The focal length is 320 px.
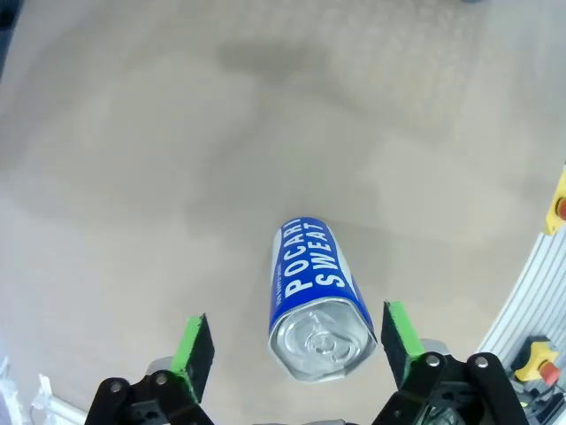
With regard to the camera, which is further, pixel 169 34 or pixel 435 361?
pixel 169 34

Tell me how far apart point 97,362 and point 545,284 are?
0.720m

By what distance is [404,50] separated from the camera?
8.69 inches

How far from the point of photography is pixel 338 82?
22.9 centimetres

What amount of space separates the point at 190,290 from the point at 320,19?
25.5cm

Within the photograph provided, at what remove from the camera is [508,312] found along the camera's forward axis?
1.511 ft

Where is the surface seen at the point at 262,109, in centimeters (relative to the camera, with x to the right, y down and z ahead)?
(-1.7, -8.3, 23.5)

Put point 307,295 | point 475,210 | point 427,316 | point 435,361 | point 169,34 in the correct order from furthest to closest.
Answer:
point 427,316, point 475,210, point 169,34, point 307,295, point 435,361

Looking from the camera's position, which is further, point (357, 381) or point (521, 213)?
point (357, 381)

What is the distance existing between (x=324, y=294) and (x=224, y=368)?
226mm

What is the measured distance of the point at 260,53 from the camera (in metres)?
0.222

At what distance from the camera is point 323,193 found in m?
0.255

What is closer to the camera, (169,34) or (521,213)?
(169,34)

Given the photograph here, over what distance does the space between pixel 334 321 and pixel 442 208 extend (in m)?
0.181

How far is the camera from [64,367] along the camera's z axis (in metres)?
0.312

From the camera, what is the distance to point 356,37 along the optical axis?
21.8 cm

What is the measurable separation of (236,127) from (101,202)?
0.138 meters

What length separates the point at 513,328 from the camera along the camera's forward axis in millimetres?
473

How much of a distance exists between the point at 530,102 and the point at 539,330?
506mm

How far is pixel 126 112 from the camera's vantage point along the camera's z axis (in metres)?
0.231

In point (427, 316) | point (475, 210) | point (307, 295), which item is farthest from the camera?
point (427, 316)

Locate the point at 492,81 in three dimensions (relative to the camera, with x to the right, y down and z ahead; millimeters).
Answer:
(186, -122, 226)

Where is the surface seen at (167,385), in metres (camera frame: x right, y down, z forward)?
(-0.038, 0.054, 0.089)
